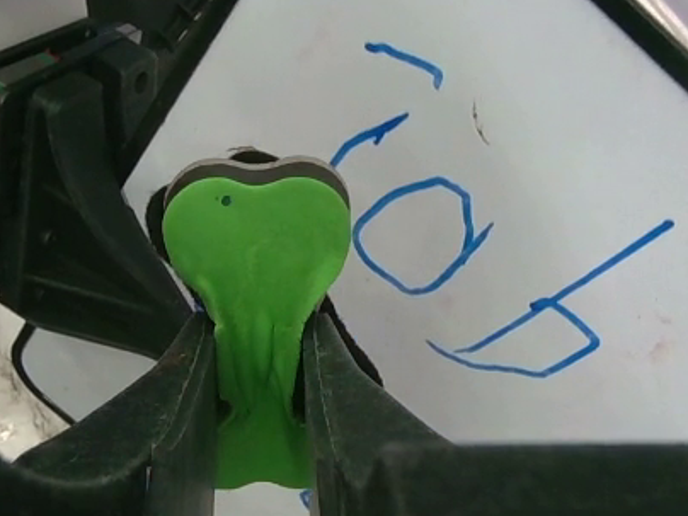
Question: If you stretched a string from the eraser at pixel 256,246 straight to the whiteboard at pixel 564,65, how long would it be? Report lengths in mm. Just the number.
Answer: 84

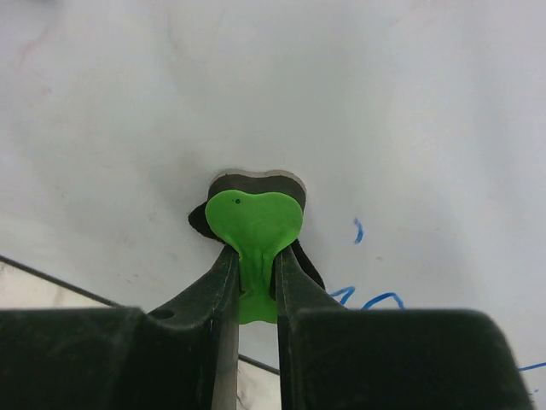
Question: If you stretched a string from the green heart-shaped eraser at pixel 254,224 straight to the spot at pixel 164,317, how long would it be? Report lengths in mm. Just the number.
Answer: 55

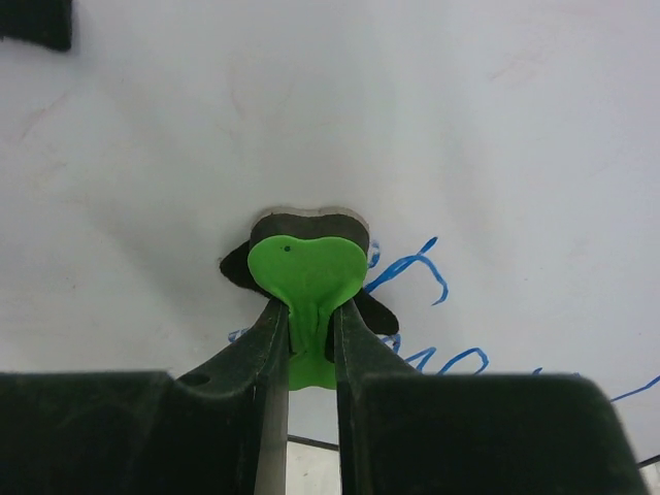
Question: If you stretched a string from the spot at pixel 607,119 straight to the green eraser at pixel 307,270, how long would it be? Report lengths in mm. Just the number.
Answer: 98

